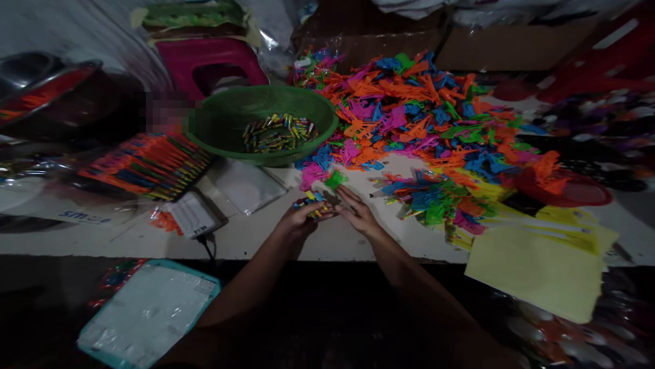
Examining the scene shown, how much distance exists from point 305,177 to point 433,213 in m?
0.324

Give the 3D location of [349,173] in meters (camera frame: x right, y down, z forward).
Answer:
(0.060, -0.041, 0.469)

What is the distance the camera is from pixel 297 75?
23.30 inches

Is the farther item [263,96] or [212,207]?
[263,96]

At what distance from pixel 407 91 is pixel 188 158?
22.20 inches

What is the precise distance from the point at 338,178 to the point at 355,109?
0.827 ft

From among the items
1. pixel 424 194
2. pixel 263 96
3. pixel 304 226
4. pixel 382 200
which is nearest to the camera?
pixel 304 226

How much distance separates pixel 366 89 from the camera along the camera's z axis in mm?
438

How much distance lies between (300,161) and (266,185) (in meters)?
0.131

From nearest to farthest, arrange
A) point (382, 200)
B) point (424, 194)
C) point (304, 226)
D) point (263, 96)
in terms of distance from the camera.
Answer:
point (304, 226), point (424, 194), point (382, 200), point (263, 96)

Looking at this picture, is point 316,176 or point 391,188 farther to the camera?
point 316,176

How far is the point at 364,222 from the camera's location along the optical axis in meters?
0.320

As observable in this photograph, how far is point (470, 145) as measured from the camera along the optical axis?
0.469m

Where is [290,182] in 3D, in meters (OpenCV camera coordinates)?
(-0.102, -0.007, 0.451)

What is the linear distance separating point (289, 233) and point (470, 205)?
39.2 centimetres

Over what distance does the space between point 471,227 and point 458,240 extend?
0.050 m

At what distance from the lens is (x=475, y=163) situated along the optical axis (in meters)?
0.445

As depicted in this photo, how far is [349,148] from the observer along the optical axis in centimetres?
44.8

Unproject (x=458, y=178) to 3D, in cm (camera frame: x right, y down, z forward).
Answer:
(33.8, -1.8, 45.1)

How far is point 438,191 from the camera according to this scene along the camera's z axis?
37.8 cm

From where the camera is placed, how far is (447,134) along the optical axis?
16.53 inches

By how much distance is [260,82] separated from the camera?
0.547 meters

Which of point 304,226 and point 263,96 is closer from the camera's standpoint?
point 304,226
